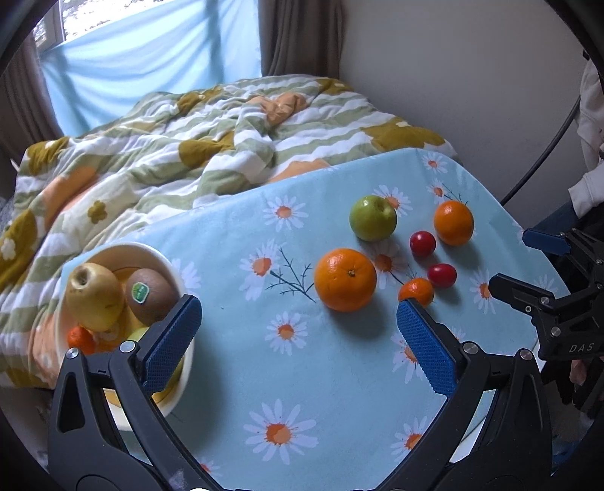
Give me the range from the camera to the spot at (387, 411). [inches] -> Around 6.1 inches.
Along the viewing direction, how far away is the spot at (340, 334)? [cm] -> Maybe 20.2 centimetres.
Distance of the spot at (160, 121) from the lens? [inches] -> I'd say 29.1 inches.
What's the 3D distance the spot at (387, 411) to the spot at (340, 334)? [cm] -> ~9.3 centimetres
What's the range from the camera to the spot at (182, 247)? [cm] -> The depth is 24.8 centimetres.
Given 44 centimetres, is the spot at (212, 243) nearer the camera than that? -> Yes.
